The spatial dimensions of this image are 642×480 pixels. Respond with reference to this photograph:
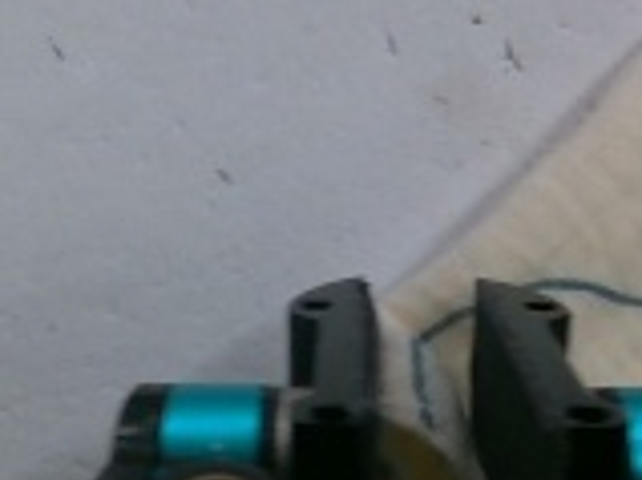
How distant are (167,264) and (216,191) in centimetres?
1.4

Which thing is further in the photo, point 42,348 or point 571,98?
point 571,98

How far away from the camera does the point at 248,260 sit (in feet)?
0.394

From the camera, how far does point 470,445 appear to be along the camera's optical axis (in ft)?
0.303

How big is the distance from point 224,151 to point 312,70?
0.021 metres

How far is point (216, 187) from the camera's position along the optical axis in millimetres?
125

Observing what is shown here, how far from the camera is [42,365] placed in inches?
4.24

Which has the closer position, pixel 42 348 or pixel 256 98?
pixel 42 348

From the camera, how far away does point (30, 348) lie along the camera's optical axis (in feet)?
0.356

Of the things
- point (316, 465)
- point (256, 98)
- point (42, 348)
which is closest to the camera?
point (316, 465)

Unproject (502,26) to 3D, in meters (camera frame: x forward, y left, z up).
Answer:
(0.151, -0.031, 0.036)

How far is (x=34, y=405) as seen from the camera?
10.5 cm

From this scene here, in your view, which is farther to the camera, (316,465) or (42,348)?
(42,348)

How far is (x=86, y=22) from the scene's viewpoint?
0.136 meters

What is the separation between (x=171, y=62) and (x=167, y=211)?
0.086 ft

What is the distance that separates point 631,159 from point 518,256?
0.031 metres

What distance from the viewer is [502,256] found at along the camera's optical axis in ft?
0.367

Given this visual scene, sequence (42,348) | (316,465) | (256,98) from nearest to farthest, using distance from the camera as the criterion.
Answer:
(316,465) → (42,348) → (256,98)

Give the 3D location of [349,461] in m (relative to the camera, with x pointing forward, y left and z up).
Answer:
(0.073, -0.002, -0.019)

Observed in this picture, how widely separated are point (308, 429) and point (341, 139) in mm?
68

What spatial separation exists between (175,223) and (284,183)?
1.7 cm

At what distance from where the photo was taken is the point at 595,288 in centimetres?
11.5

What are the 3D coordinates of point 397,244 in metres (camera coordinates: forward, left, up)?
(0.125, -0.011, -0.001)
